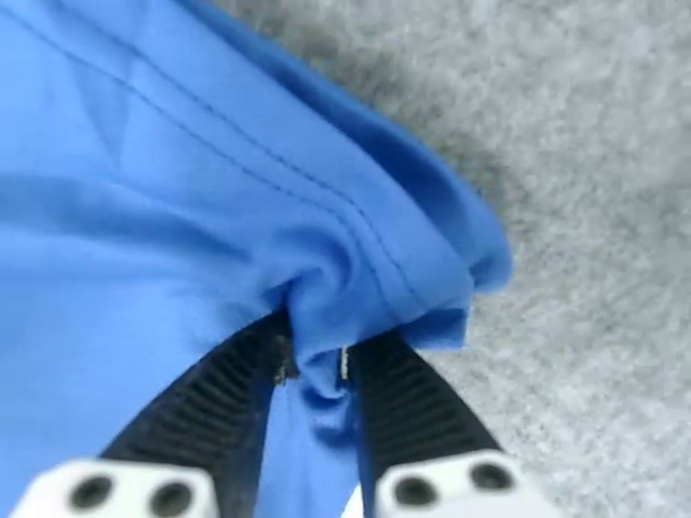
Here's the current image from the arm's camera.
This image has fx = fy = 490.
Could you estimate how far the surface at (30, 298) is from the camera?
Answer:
It's roughly 12.4 centimetres from the lens.
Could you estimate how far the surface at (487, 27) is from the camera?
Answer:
It's roughly 8.8 centimetres from the lens.
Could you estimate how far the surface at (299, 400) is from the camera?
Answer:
It's roughly 12.9 centimetres from the lens.
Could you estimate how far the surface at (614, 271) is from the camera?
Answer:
It's roughly 10.8 centimetres from the lens.
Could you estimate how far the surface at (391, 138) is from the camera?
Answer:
It's roughly 9.8 centimetres from the lens.
